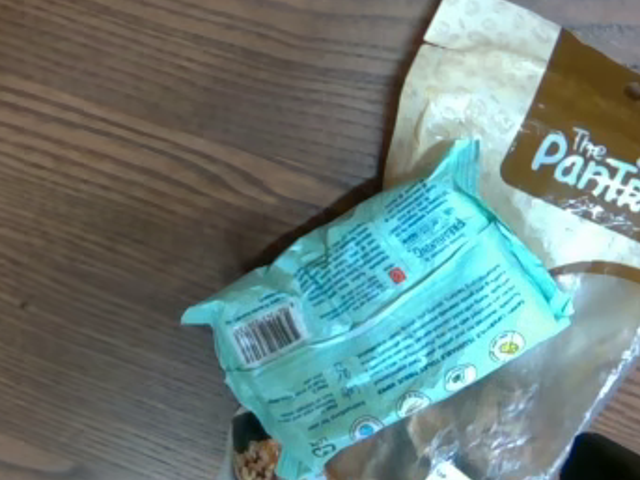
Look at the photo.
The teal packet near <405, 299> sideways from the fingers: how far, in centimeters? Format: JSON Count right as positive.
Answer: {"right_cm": 5.0}
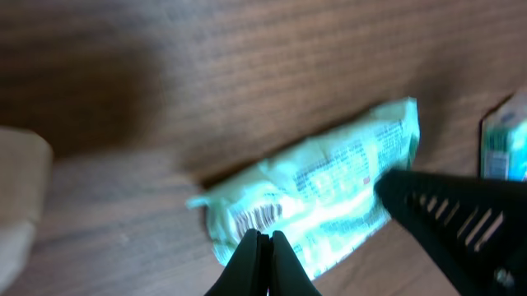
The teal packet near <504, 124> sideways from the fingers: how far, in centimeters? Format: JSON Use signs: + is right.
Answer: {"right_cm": 18.7}
